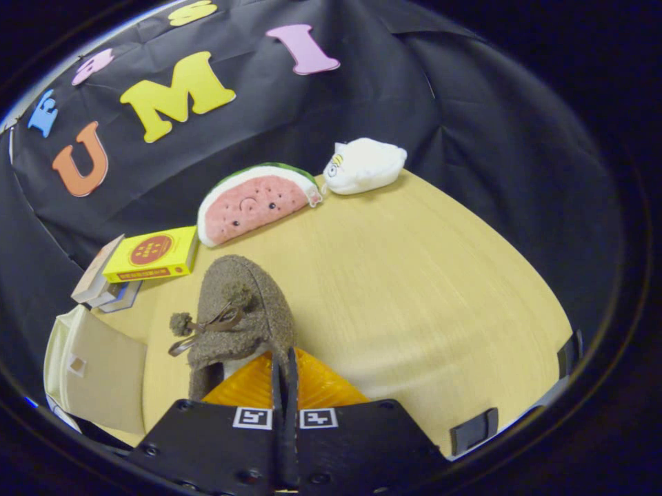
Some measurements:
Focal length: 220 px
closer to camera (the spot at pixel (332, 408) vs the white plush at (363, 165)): The spot at pixel (332, 408)
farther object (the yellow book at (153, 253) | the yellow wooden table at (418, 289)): The yellow book
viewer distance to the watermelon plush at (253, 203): 44.4 cm
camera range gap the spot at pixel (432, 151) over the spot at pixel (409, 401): 55.0 cm
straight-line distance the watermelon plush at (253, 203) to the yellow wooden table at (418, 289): 37.1 cm
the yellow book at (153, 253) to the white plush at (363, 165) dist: 55.2 cm
